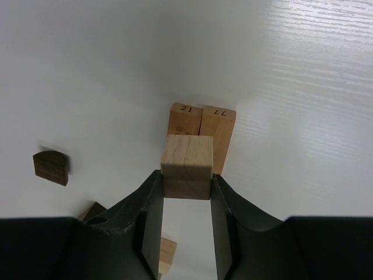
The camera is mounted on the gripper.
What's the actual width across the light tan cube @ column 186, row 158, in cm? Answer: Approximately 2.9 cm.
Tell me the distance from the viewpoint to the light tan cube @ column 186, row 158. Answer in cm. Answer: The depth is 13.1 cm.
